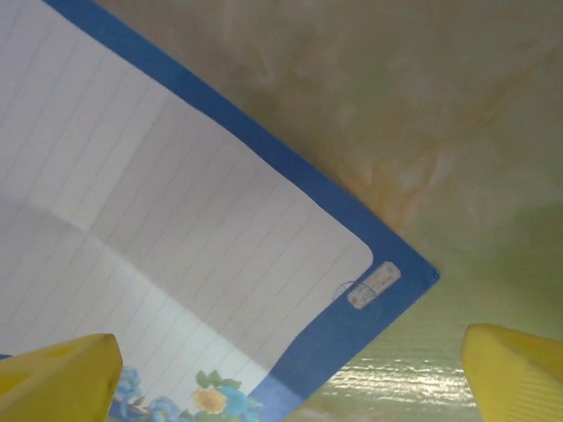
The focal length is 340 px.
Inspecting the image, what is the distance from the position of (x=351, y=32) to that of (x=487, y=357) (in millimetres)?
109

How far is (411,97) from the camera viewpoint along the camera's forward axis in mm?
114

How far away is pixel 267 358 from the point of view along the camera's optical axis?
0.530 feet

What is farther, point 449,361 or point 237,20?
point 237,20

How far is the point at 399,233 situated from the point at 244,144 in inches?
2.97

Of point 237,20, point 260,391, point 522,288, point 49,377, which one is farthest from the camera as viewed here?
point 260,391

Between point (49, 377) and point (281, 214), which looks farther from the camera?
point (281, 214)

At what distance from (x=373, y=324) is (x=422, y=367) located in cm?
2.2

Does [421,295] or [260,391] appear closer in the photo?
[421,295]

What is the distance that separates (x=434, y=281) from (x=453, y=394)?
4.1cm

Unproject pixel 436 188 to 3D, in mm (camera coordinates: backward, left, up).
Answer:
(-114, -51, 8)

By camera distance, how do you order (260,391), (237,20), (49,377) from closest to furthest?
(49,377) < (237,20) < (260,391)

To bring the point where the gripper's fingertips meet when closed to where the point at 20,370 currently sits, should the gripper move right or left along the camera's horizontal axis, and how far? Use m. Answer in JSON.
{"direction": "left", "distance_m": 0.058}

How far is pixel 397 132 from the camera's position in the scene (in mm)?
118

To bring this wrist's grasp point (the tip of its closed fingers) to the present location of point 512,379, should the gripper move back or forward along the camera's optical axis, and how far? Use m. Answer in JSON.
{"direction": "back", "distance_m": 0.018}

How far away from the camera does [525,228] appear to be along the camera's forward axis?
0.337ft

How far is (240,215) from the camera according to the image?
0.158 metres

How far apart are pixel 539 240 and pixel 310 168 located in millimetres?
79

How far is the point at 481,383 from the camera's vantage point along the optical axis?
86 millimetres

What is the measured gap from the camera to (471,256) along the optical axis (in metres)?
0.111

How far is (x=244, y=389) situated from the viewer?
172 mm

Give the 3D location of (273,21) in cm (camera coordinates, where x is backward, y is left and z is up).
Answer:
(-13.6, 0.4, 7.6)

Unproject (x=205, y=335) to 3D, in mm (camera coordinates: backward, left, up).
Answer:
(-180, 41, -65)

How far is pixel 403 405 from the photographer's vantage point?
0.130 m

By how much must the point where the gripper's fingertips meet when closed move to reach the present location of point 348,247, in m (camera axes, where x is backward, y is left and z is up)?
(-0.040, -0.023, 0.023)

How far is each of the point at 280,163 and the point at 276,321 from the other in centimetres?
7.1

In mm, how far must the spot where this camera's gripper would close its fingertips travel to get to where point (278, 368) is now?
76
